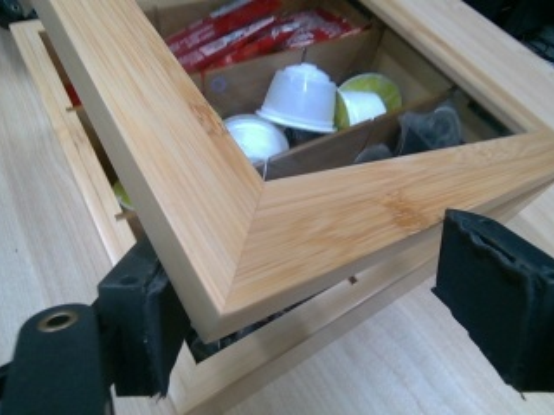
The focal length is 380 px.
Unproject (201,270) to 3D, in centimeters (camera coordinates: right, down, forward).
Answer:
(-1.4, 1.1, 6.9)

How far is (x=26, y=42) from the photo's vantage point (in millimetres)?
206

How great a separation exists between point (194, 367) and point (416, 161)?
10.3 centimetres

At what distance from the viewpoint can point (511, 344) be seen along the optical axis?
70mm

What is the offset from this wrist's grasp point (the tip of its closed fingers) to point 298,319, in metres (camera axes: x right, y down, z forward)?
(-0.004, 0.035, 0.028)

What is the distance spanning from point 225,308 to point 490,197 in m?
0.113

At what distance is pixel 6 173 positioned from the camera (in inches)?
9.65

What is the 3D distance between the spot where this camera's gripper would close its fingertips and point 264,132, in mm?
113

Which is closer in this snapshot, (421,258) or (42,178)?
(421,258)

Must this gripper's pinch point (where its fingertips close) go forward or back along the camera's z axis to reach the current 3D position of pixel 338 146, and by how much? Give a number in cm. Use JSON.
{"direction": "forward", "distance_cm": 9.3}

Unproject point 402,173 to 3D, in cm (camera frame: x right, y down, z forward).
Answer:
(4.0, -1.1, 11.8)

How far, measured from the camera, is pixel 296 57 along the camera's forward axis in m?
0.236

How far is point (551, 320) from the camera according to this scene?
0.065 metres

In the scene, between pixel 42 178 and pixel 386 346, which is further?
pixel 42 178

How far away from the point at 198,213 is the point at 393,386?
177mm

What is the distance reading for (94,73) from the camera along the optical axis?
9.3 centimetres

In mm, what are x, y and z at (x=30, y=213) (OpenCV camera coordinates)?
(-150, 4, 232)

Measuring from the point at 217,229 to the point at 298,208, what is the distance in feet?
0.068

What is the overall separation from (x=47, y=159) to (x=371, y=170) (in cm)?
23.3

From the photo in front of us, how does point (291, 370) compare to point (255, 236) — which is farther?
point (291, 370)

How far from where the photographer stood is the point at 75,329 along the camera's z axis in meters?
0.061

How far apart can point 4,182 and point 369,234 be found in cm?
24.9

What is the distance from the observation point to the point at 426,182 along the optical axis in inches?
4.75

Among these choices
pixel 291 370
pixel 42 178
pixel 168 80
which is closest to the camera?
pixel 168 80

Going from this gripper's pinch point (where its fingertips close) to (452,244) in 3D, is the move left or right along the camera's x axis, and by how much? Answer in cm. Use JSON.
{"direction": "right", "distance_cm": 3.0}

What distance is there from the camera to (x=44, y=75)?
19.4 cm

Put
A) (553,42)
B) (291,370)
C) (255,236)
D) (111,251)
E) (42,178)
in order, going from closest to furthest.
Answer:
(255,236), (111,251), (291,370), (42,178), (553,42)
